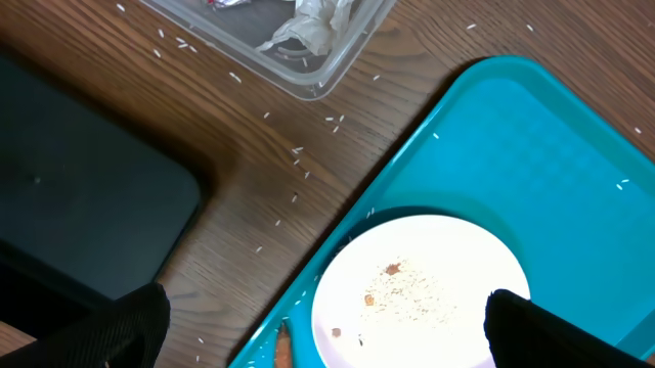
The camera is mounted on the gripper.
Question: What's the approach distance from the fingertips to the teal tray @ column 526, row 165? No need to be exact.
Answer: About 0.19 meters

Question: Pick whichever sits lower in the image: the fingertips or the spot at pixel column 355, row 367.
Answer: The spot at pixel column 355, row 367

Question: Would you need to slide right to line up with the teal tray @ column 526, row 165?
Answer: Yes

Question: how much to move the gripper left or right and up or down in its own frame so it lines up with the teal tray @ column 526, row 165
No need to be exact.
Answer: 0.17 meters to the right; 0.04 meters down

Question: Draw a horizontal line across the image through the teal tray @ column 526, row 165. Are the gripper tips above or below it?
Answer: Below

